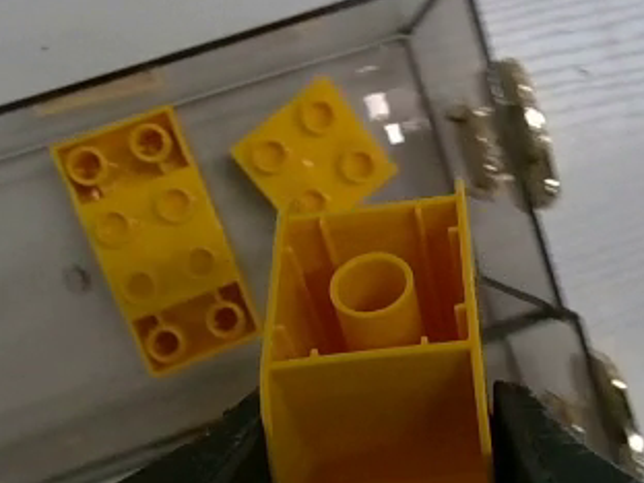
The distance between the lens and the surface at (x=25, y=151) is 22.9 cm.
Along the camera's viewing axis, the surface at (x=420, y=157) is 23.6 cm out.
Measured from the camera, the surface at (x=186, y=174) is 20.9 cm away.
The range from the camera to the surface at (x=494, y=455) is 11.8 cm.
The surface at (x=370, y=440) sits 12.7 cm from the camera.
